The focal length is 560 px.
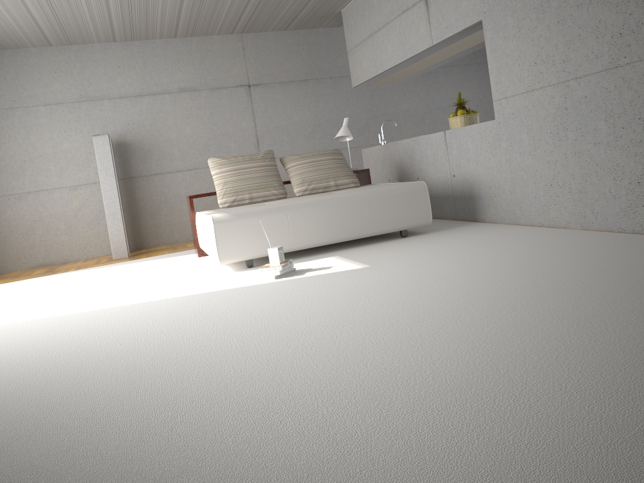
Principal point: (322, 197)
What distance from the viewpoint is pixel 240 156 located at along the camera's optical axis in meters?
6.47

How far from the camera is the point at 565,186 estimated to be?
15.0 feet

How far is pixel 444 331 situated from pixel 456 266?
54.0 inches

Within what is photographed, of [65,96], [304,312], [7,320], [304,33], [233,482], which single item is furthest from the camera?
[304,33]

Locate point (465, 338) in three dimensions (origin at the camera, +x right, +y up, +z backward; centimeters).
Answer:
(59, -58, -229)

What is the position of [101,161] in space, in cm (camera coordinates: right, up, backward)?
(-294, 47, -740)

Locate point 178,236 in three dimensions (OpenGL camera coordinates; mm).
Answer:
(-2221, -607, -8628)

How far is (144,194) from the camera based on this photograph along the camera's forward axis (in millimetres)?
8478

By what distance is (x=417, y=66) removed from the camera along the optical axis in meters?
7.39

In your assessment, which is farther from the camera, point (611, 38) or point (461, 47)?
point (461, 47)

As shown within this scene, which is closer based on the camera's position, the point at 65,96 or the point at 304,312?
the point at 304,312

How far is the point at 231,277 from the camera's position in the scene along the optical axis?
465 centimetres

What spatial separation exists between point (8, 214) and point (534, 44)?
7.21 m

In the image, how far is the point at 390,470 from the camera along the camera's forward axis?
54.8 inches

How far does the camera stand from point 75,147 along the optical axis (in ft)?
26.8

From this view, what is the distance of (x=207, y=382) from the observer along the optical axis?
222cm

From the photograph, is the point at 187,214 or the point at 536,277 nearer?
the point at 536,277

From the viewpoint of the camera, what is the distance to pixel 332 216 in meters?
5.18

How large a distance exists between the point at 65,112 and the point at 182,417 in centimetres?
732

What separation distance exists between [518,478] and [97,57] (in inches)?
331

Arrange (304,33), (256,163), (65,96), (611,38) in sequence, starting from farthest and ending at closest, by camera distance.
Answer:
1. (304,33)
2. (65,96)
3. (256,163)
4. (611,38)

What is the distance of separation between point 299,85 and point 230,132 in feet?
4.57

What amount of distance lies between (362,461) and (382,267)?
267 centimetres
